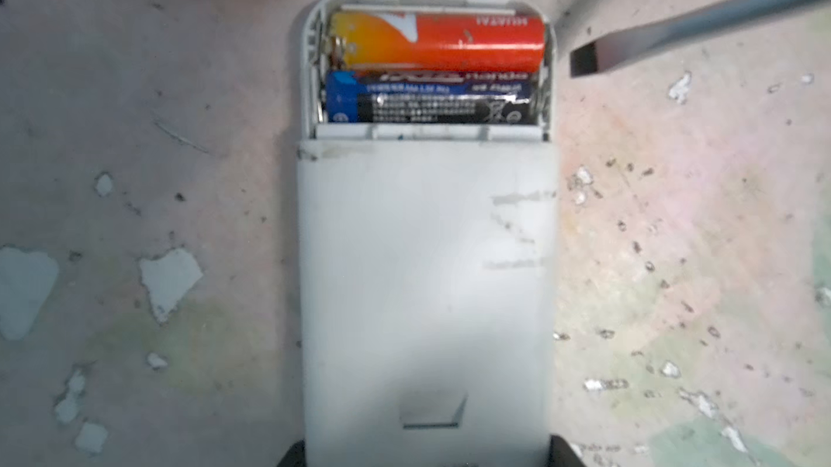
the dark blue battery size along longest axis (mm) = 41
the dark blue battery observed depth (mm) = 77
